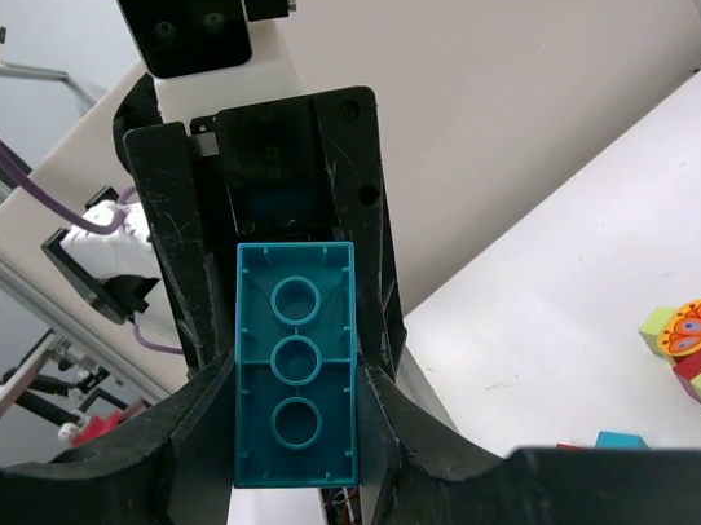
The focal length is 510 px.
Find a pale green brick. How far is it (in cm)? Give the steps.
Location: (658, 318)
Edges: (648, 347), (662, 306)
Span in the image = sqrt((662 - 648)^2 + (347 - 306)^2) = 43 px
Actual span: about 3.8 cm
Depth = focal length * actual span / span in the image = 510 * 3.8 / 43 = 45.1 cm
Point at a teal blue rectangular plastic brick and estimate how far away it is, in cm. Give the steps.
Location: (296, 342)
Edges: (296, 243), (296, 486)
Span in the image = 486 - 243 = 243 px
Actual span: about 6.2 cm
Depth = focal length * actual span / span in the image = 510 * 6.2 / 243 = 13.0 cm
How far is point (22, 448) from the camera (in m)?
2.465
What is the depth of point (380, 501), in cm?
8.5
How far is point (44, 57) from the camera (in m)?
1.827
